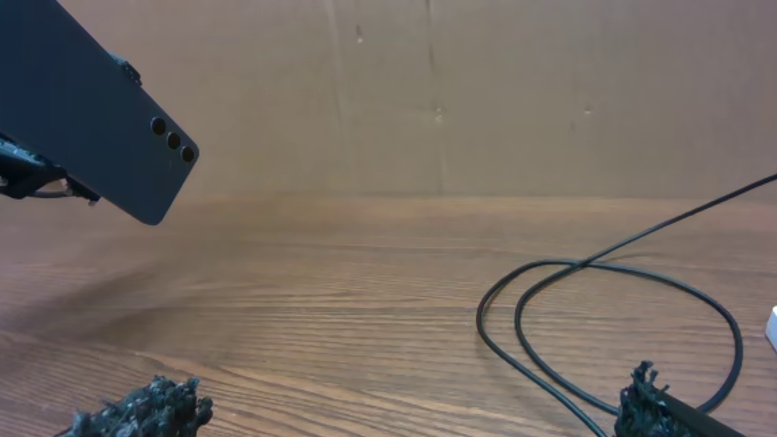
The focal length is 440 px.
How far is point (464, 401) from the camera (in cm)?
32.0
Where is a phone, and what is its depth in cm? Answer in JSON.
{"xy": [80, 116], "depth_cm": 26.7}
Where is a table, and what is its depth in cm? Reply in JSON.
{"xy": [331, 338], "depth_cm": 40.0}
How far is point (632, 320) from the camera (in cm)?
37.0
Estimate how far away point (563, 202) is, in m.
0.580
